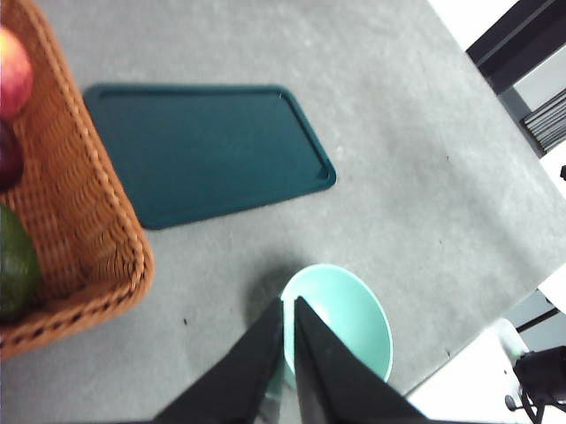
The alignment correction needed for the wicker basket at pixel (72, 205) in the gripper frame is 167 mm to the left and 32 mm down.
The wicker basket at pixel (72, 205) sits 252 mm from the gripper's fingertips.
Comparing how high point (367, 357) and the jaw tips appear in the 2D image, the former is lower.
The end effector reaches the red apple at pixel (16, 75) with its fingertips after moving 199 mm to the left, 62 mm up and 203 mm forward.
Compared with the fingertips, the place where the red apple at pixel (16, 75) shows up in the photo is higher.
